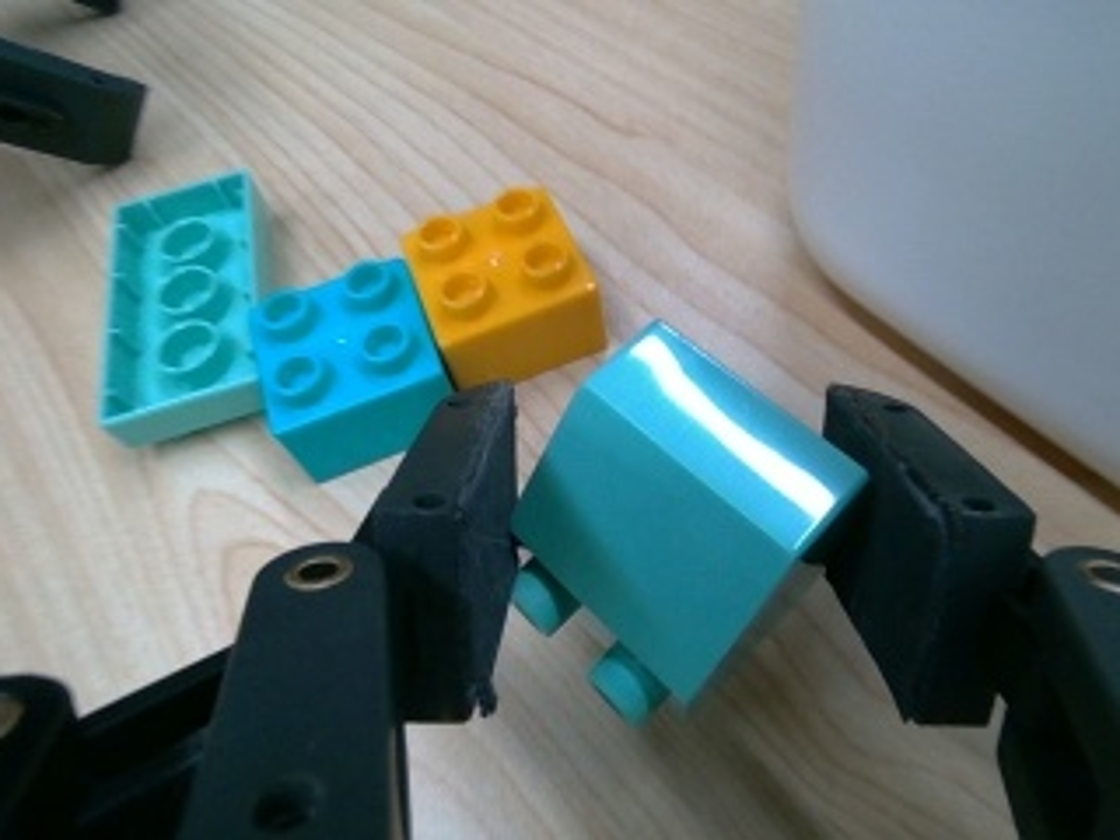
For it to be horizontally centred in the picture, the glossy teal brick located at [190, 260] would have to travel to the right.
The position of the glossy teal brick located at [190, 260], relative to the blue brick located at [355, 376] in the camera's left/right, up/down and forward/back directions, is 47 mm left, 27 mm up and 31 mm forward.
